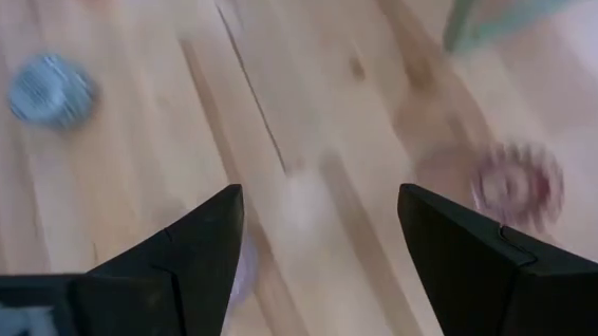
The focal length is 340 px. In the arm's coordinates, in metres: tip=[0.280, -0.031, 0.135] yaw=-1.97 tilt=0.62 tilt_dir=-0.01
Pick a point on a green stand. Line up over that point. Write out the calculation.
Green stand: at (536, 7)
Where the gripper would land: (365, 211)
Error right in the image ≈ 0.127 m
Error up in the image ≈ 0.141 m
Image right, in the arm's axes = (cos(yaw), sin(yaw)) = (cos(-1.97), sin(-1.97)) = (-0.389, -0.921)
Image up, in the arm's axes = (-sin(yaw), cos(yaw)) = (0.921, -0.389)
Move = error right × image right + error up × image up = 0.127 × (-0.389, -0.921) + 0.141 × (0.921, -0.389) = (0.080, -0.172) m
Target = tip + move = (0.280, -0.031) + (0.080, -0.172) = (0.360, -0.203) m
Length of the move = √(0.080² + (-0.172)²) = 0.190 m
Already lined up (within 0.02 m)? 0.190 ≥ 0.02, so no
